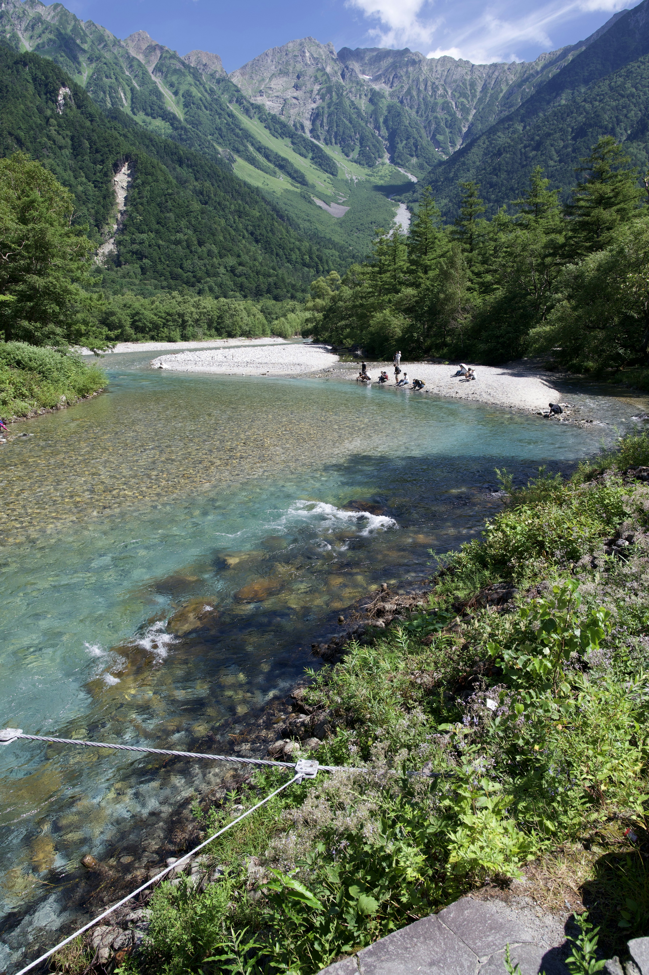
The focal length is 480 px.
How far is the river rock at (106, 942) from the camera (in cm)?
307.4
